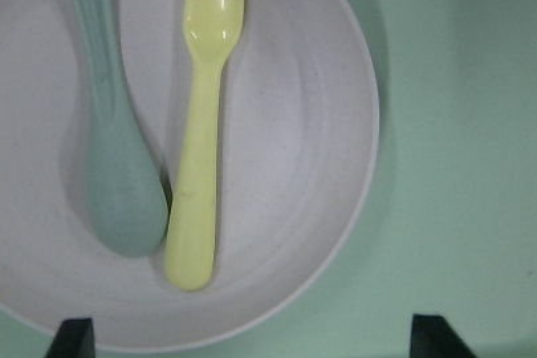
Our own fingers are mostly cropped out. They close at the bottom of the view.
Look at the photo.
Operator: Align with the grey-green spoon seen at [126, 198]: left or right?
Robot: Left, judging by the image.
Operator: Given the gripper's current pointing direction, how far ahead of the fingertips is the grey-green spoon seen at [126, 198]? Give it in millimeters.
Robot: 114 millimeters forward.
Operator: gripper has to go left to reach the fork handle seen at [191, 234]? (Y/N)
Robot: Y
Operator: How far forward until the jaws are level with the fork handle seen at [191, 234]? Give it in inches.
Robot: 4.4 inches from the fingertips.
